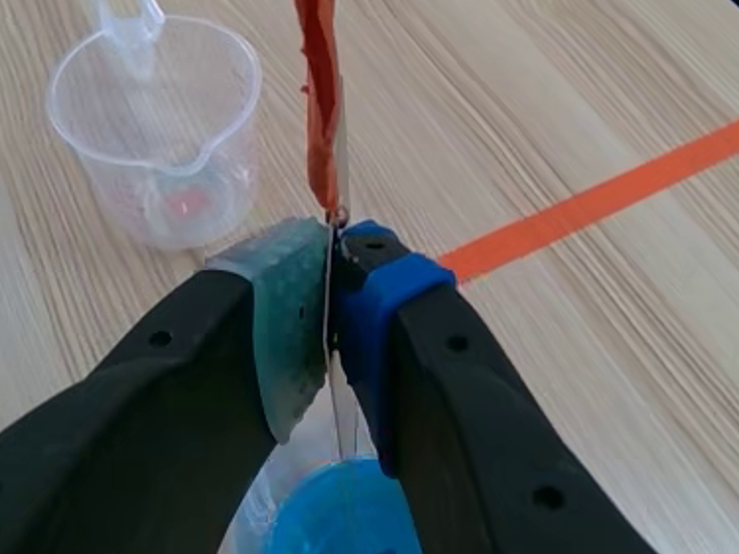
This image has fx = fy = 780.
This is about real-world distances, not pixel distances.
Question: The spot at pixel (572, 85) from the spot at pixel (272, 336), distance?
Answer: I get 40.0 centimetres.

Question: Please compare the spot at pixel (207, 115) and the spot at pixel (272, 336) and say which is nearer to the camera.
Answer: The spot at pixel (272, 336) sits closer.

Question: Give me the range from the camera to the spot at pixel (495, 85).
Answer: Around 46.1 centimetres.

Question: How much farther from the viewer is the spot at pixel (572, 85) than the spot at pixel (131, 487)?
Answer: 38.4 centimetres more distance.

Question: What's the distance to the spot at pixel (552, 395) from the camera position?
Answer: The depth is 36.8 centimetres.

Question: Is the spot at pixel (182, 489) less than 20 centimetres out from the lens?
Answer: Yes

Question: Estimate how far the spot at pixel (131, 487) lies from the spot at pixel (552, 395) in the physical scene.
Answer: About 31.2 centimetres.

